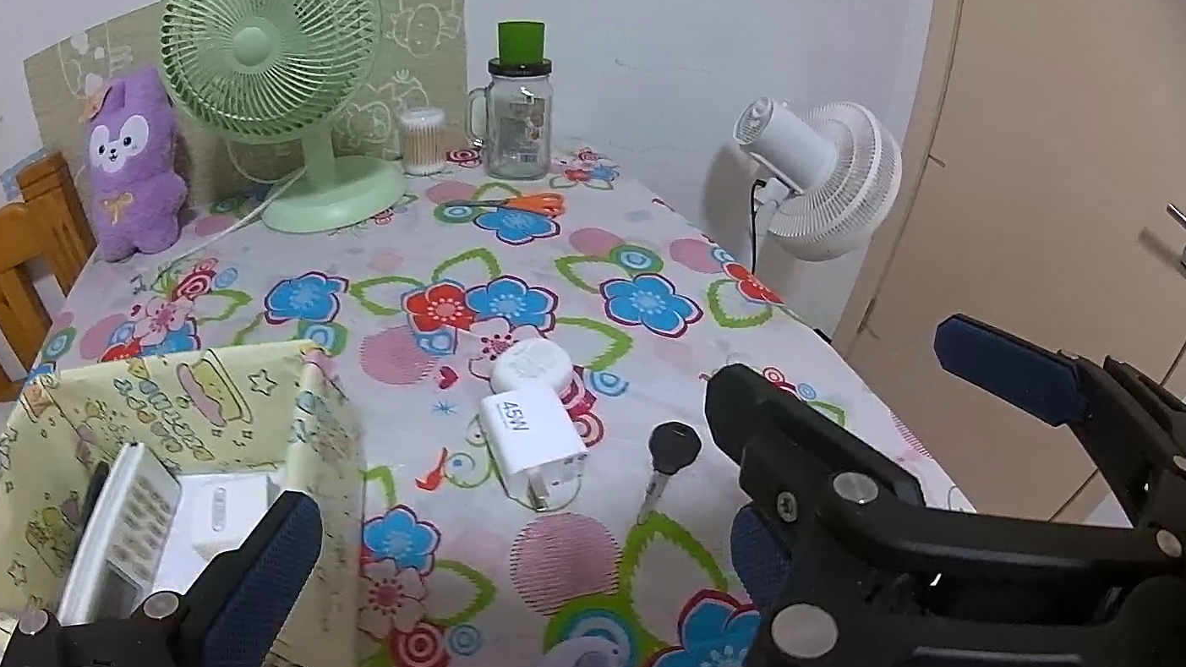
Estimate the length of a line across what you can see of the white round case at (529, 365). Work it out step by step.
Real span ≈ 5.2 cm
Opposite edges: (492, 364), (573, 367)
Span in the image = √((573 − 492)² + (367 − 364)²) = 81 px
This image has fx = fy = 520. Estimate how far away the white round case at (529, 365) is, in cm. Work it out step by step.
Distance = focal length × real span / span in the image = 520 × 5.2 / 81 = 33.4 cm
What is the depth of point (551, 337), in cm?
38.3
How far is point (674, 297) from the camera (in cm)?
42.7
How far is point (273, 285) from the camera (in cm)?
43.6
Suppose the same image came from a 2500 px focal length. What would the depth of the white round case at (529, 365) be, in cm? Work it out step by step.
Distance = focal length × real span / span in the image = 2500 × 5.2 / 81 = 160.5 cm
